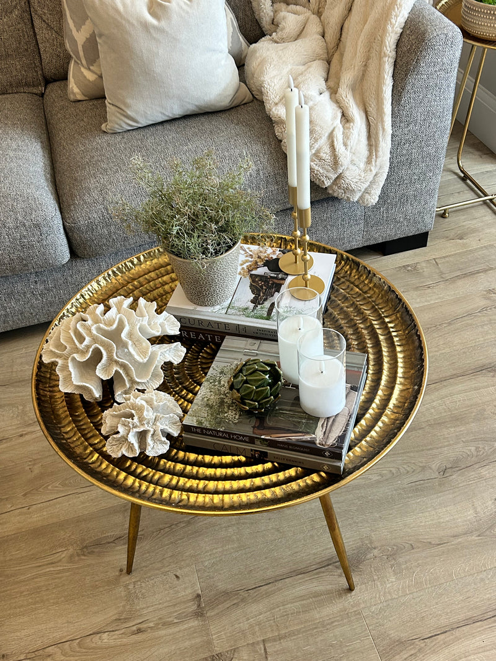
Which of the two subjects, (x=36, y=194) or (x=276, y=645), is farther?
(x=36, y=194)

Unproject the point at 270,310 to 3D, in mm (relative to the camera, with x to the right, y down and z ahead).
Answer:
(42, -38, 1078)

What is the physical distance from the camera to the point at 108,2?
1.51m

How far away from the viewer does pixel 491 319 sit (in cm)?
167

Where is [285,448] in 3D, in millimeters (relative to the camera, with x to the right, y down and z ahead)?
(57, 180, 885)

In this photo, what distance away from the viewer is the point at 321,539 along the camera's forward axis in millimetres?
1247

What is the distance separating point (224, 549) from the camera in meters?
1.25

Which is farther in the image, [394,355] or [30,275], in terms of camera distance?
[30,275]

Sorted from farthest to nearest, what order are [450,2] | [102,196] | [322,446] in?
1. [450,2]
2. [102,196]
3. [322,446]

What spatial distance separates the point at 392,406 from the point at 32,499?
891mm

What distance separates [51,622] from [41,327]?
903 millimetres

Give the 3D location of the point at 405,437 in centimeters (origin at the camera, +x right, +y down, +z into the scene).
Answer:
(38, 26, 142)

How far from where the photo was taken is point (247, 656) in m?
1.09

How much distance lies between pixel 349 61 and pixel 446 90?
10.8 inches

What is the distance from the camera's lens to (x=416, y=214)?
1803 mm

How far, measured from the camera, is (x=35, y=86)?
6.43ft

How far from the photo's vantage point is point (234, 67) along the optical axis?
172 centimetres

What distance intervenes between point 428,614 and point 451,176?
1603 millimetres

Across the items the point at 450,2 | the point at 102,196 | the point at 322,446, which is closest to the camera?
the point at 322,446

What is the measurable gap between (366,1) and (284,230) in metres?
0.65

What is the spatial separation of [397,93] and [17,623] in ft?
5.02

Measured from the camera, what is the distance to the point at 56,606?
3.90 ft

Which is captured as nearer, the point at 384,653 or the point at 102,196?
the point at 384,653
